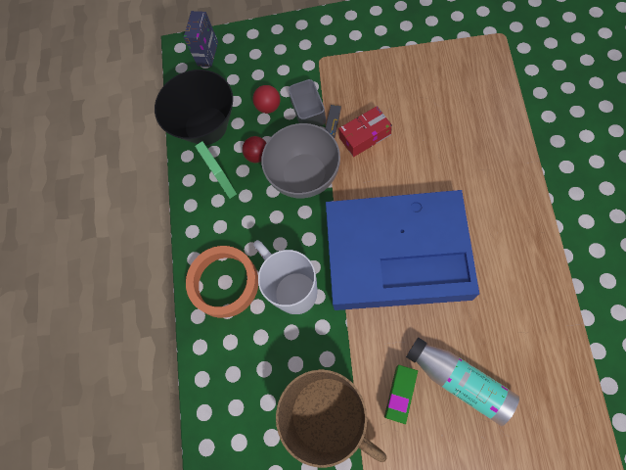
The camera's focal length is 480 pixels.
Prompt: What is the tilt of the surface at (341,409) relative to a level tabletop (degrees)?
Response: 0

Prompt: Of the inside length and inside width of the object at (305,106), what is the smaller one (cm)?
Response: 3.7

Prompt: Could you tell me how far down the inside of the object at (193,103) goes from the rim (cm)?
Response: 6.1

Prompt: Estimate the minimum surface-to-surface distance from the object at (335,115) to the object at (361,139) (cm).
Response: 0.7

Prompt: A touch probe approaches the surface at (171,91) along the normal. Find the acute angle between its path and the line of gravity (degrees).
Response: 68

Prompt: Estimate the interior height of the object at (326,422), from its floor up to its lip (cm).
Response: 9.3

